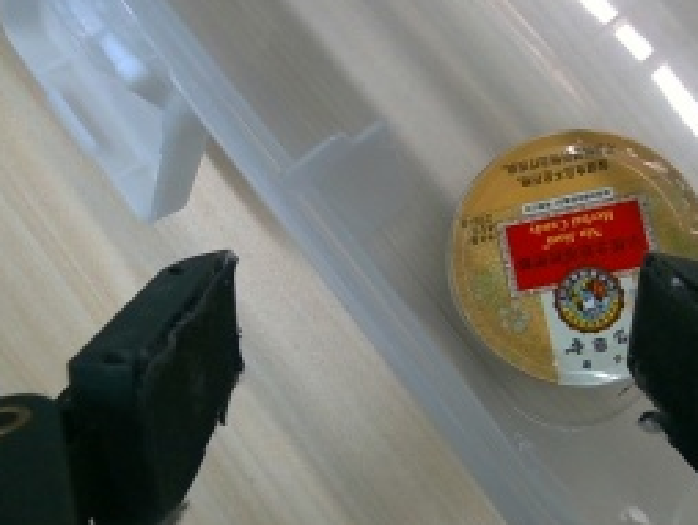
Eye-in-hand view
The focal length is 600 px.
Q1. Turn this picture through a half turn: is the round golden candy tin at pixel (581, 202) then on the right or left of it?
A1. left

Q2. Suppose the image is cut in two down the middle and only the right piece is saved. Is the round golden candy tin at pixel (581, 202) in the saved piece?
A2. yes

